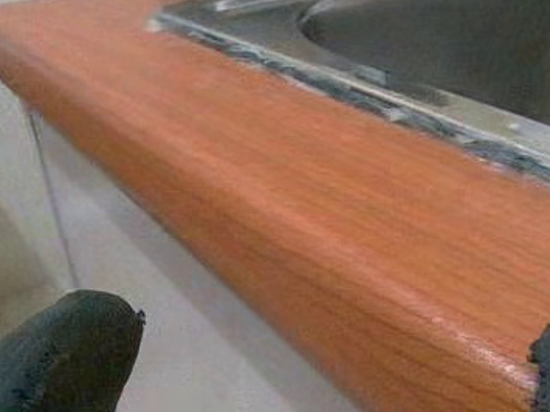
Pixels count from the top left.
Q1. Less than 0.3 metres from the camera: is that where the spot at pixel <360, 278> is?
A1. Yes.

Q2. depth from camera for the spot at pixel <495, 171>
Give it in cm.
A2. 17.1 centimetres.

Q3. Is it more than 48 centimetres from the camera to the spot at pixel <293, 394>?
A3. No.

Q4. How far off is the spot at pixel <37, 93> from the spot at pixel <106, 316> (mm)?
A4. 260 millimetres.

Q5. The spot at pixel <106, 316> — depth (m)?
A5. 0.094 metres.

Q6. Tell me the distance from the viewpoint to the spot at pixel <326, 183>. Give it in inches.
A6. 6.9 inches.

